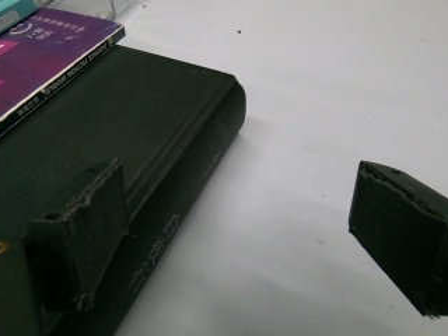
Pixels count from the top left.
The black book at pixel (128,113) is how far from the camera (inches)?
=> The z-distance from the camera to the black book at pixel (128,113) is 5.4 inches.
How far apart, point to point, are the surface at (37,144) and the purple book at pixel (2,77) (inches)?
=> The estimated distance from the purple book at pixel (2,77) to the surface at (37,144) is 1.9 inches.
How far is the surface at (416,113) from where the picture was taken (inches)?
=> Relative to the camera, the surface at (416,113) sits at a depth of 7.7 inches.
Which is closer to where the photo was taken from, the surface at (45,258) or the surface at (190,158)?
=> Depth-wise, of the surface at (45,258) and the surface at (190,158), the nearer is the surface at (45,258).
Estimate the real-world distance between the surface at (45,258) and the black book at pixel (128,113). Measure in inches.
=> distance from the surface at (45,258) to the black book at pixel (128,113) is roughly 3.4 inches
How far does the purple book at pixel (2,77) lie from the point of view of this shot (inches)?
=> The distance between the camera and the purple book at pixel (2,77) comes out to 5.6 inches.
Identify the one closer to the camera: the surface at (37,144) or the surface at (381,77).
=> Of the surface at (37,144) and the surface at (381,77), nearest the camera position is the surface at (37,144).
